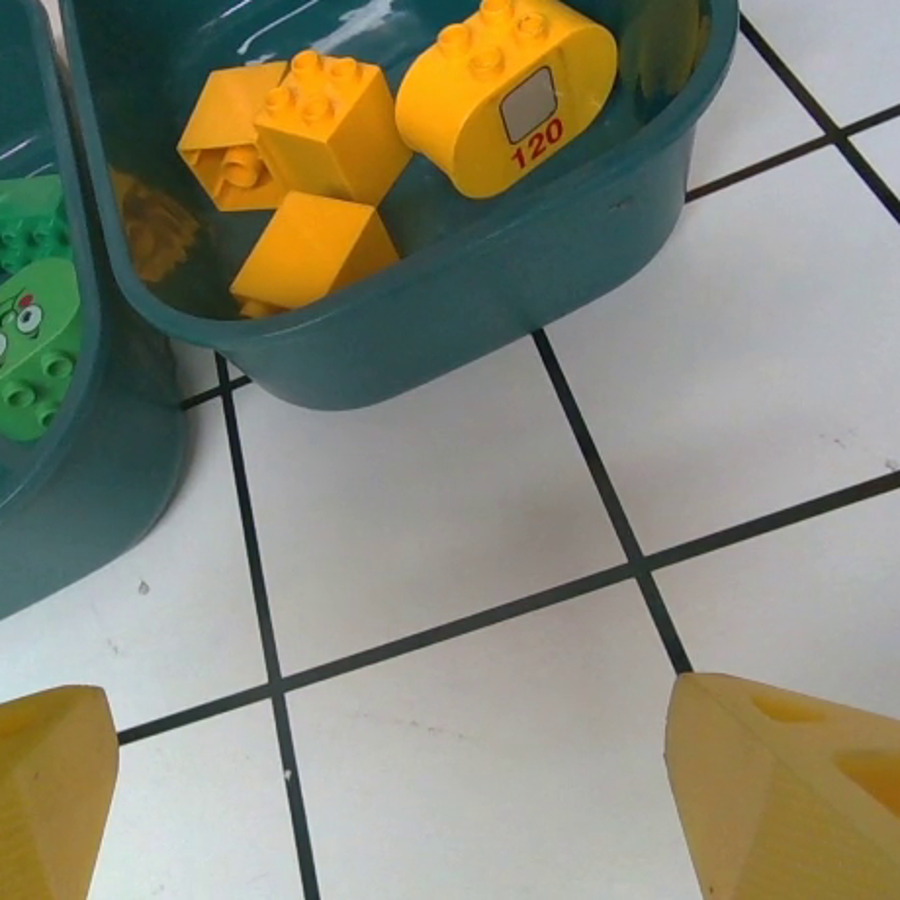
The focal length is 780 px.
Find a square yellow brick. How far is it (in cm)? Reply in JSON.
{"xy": [323, 243], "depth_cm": 22.3}
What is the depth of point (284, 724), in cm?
20.3
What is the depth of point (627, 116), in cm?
24.2
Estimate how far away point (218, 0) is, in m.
0.33
